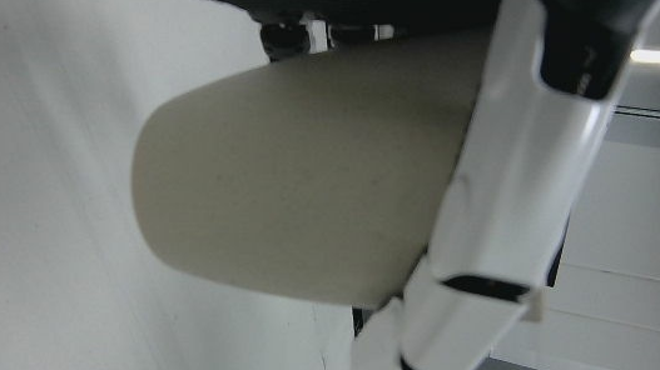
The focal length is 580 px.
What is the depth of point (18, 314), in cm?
30.4
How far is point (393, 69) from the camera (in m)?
0.12
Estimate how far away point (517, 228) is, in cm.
8.3
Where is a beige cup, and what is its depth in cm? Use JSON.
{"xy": [312, 184], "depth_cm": 11.7}
